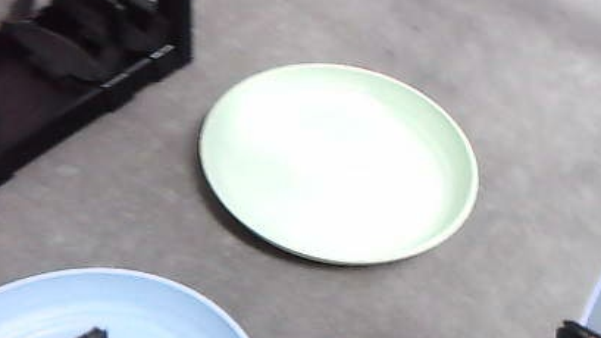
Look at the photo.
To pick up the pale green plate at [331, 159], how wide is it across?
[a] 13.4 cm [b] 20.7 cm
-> b
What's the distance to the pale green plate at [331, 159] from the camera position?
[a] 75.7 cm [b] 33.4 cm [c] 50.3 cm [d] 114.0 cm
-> c
